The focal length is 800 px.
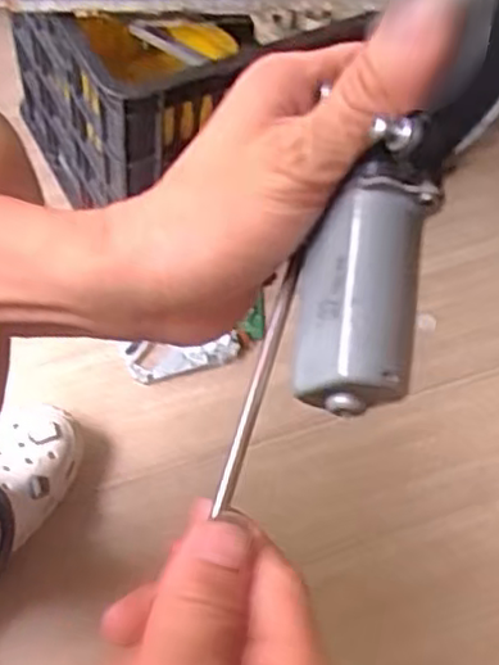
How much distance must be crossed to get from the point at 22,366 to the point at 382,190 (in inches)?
25.94

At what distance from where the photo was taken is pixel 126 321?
294mm

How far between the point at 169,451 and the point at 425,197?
23.74 inches

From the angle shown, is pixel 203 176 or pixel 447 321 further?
pixel 447 321

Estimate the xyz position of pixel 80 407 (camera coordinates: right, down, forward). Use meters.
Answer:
(-0.180, 0.080, 0.834)

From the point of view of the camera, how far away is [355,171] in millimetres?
267

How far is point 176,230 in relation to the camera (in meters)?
0.278

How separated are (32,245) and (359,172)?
0.116 meters

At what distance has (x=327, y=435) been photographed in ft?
2.793

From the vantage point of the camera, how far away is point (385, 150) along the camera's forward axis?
0.857 ft

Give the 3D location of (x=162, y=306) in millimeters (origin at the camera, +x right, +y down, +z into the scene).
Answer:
(-31, -9, 287)

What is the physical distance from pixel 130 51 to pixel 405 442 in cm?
55.2

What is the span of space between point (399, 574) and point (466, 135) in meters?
0.595

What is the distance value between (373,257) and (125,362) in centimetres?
63.3

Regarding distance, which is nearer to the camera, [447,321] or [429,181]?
[429,181]

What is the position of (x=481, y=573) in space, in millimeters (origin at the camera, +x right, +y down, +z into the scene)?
(231, 240, 793)

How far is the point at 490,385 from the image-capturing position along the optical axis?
923 mm

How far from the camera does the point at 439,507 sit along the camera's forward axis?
83.3 centimetres

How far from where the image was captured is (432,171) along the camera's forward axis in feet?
0.863

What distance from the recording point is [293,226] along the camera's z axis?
273mm
